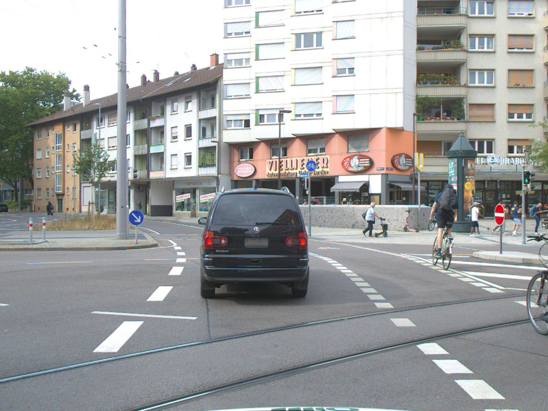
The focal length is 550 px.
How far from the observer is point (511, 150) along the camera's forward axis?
5067 centimetres

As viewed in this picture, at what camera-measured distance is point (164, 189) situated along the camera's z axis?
6377 centimetres

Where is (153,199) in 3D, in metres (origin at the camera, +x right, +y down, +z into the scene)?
(-13.59, -0.60, 62.74)

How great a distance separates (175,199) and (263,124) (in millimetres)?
15162

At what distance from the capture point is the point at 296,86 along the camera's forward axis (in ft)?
151

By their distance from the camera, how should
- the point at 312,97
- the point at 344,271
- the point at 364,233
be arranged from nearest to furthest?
the point at 344,271, the point at 364,233, the point at 312,97

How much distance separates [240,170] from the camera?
175 ft

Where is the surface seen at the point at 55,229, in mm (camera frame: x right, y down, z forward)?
(-12201, 1294, 31208)

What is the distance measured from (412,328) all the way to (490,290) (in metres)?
3.80

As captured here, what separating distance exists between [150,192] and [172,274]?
5240 cm

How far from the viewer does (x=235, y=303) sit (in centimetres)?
849

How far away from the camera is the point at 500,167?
45631 mm

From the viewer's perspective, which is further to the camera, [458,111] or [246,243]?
[458,111]

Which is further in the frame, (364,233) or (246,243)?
(364,233)

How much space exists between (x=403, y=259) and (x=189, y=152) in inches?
1752

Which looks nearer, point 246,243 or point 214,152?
point 246,243

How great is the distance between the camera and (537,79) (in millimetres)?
45581

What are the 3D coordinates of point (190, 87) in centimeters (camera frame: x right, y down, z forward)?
(-838, -1130, 5553)

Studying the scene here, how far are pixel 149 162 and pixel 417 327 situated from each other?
58.3 metres

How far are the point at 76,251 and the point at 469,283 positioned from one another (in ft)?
43.7

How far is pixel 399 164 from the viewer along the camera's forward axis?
4281 cm

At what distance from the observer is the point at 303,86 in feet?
150

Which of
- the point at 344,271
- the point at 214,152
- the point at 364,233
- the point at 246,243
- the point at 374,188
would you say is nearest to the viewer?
the point at 246,243
